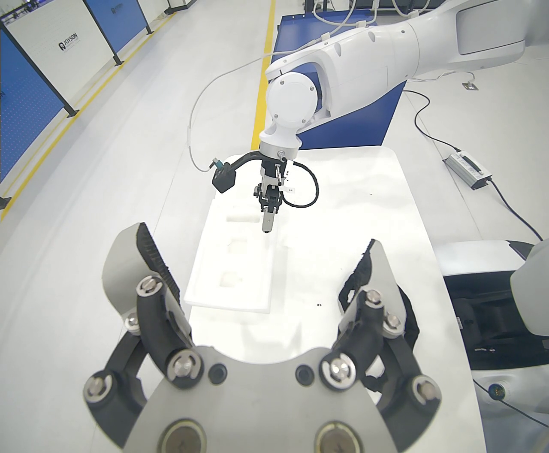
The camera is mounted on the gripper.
<question>What's the camera's distance to the blue cabinet near (356,120)?</question>
<answer>0.685 metres</answer>
<question>Between the surface at (449,195) and the blue cabinet near (356,120), what's the distance?</question>
<answer>1.035 metres</answer>
<question>Please tell me the depth of the foam tray near (240,266) as seen from the camera.</question>
<answer>0.507 metres</answer>
